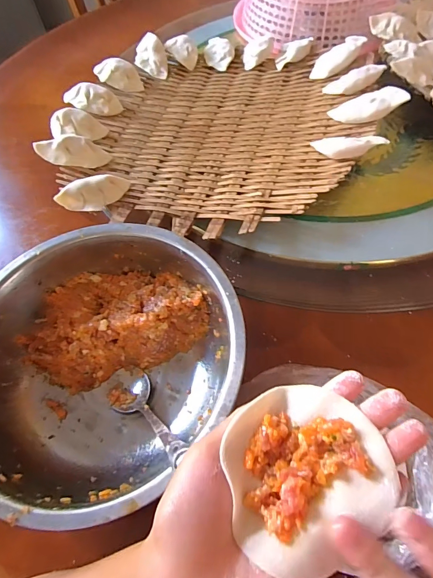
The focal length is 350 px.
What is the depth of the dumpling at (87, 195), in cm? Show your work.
Endpoints: (54, 201), (130, 184)
Physical size ≈ 8.4 cm
Apparent size = √((130 − 54)² + (201 − 184)²) = 78 px
Distance = focal length × physical size / apparent size = 350 × 8.4 / 78 = 37.7 cm
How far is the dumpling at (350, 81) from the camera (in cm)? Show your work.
Endpoints: (330, 95), (384, 64)
Physical size ≈ 7.7 cm
Apparent size = √((384 − 330)² + (95 − 64)²) = 62 px
Distance = focal length × physical size / apparent size = 350 × 7.7 / 62 = 43.5 cm
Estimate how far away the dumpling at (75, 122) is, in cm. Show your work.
Endpoints: (49, 125), (108, 129)
Physical size ≈ 7.3 cm
Apparent size = √((108 − 49)² + (129 − 125)²) = 59 px
Distance = focal length × physical size / apparent size = 350 × 7.3 / 59 = 43.3 cm
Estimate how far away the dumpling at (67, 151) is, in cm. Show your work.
Endpoints: (33, 147), (110, 154)
Physical size ≈ 8.9 cm
Apparent size = √((110 − 33)² + (154 − 147)²) = 77 px
Distance = focal length × physical size / apparent size = 350 × 8.9 / 77 = 40.5 cm
